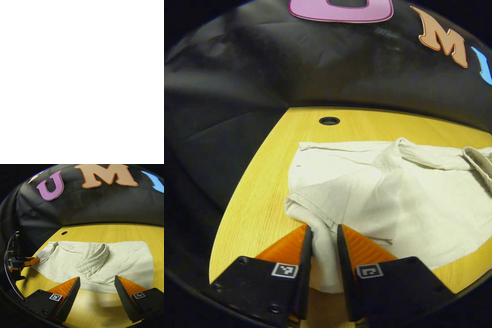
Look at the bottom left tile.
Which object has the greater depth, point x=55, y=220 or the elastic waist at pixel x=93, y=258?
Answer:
point x=55, y=220
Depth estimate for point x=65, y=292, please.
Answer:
9.0 centimetres
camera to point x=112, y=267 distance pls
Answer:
20.6 centimetres
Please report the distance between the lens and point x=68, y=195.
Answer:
38.5 centimetres
